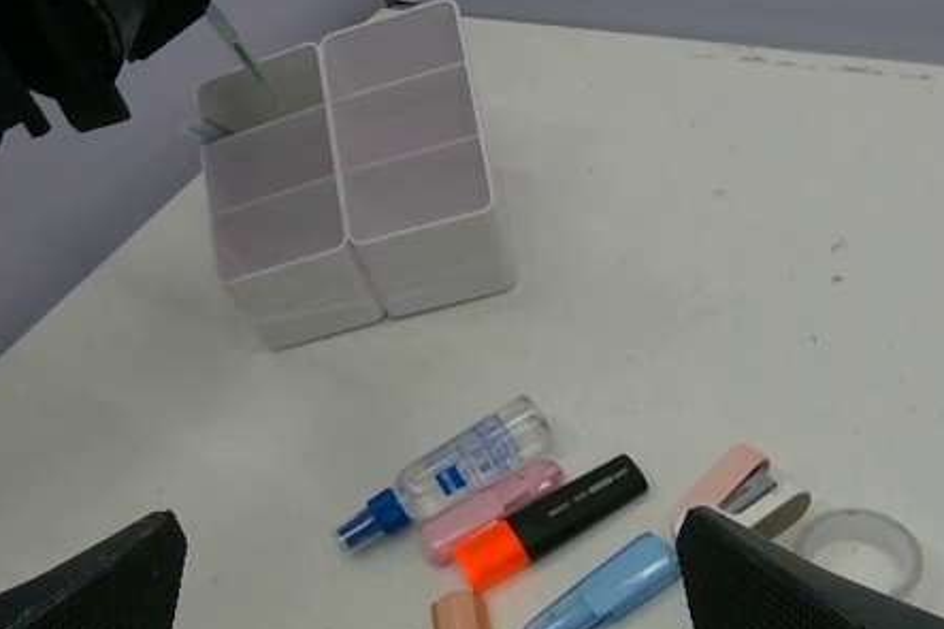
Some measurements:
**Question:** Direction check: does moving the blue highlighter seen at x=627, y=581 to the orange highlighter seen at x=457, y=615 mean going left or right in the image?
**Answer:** left

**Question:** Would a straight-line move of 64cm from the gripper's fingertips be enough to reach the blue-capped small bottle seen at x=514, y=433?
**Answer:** yes

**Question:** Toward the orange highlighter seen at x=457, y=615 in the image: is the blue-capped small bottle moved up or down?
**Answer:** down

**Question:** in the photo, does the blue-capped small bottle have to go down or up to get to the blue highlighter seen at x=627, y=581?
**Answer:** down

